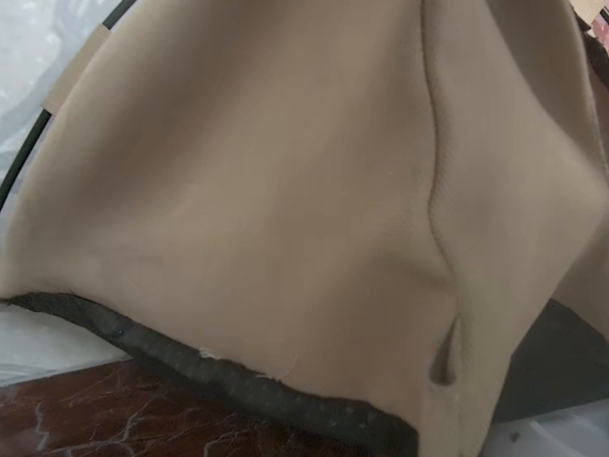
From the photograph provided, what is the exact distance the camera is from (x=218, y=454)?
1.030 feet

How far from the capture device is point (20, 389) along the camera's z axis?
1.239 feet

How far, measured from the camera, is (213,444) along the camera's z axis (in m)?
0.324

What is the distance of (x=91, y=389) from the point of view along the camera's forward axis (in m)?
0.379

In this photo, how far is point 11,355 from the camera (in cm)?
41.5

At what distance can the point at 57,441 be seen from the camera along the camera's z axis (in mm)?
328

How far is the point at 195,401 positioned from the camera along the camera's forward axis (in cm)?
36.7

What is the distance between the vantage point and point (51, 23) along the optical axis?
37.3 cm
